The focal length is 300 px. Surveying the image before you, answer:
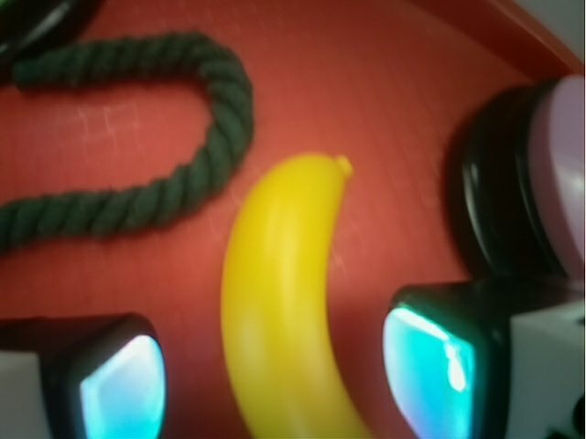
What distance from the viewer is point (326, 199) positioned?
0.071 metres

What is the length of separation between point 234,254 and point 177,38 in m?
0.066

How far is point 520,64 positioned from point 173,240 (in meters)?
0.148

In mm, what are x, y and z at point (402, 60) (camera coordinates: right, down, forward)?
(46, -60, 107)

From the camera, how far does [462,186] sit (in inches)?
3.62

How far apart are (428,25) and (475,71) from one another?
26 millimetres

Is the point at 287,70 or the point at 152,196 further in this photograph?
the point at 287,70

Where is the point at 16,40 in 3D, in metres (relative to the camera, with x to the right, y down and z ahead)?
(-0.082, -0.058, 0.083)

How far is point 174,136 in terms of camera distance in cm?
9.1

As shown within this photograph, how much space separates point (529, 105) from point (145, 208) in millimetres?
113

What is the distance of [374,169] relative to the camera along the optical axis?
0.321 ft

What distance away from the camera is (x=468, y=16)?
0.358 feet

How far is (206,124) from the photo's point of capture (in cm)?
9.3

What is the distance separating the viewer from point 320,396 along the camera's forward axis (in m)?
0.061

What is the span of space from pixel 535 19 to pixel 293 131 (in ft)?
0.376

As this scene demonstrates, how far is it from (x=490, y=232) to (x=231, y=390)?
86 millimetres

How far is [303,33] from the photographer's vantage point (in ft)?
0.342

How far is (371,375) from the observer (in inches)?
3.33

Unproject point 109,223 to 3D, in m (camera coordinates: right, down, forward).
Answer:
(-0.043, 0.000, 0.075)
